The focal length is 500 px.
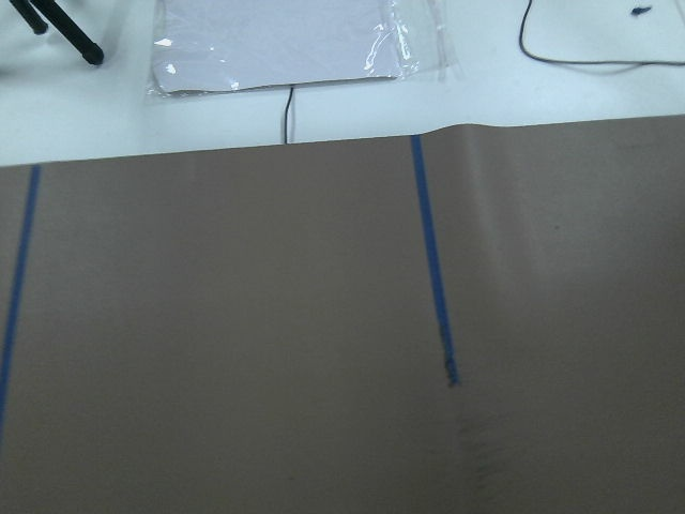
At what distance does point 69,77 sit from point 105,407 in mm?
490

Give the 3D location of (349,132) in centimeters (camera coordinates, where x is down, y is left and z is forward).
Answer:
(-16.2, -0.8, 63.3)

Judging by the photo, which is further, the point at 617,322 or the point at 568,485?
the point at 617,322

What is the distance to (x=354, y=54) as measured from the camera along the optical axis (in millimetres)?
679

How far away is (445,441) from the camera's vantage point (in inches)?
16.09

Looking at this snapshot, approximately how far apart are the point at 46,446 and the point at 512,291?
0.429 meters

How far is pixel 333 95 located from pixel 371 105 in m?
0.053

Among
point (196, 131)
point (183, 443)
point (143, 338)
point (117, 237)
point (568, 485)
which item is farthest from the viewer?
point (196, 131)

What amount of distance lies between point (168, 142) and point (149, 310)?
0.881 ft

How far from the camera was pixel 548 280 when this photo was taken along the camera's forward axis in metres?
0.452

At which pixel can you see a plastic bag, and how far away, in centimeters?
(301, 44), 68.9 centimeters

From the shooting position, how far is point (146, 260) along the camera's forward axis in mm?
483

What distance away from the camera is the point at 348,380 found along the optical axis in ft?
1.414

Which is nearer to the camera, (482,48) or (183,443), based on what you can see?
(183,443)

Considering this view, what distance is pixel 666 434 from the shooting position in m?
0.399

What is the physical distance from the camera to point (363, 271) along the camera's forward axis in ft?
1.528

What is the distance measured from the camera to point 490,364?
42.8 centimetres

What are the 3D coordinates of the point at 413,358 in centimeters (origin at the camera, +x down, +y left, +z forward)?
(8.6, -6.2, 43.4)
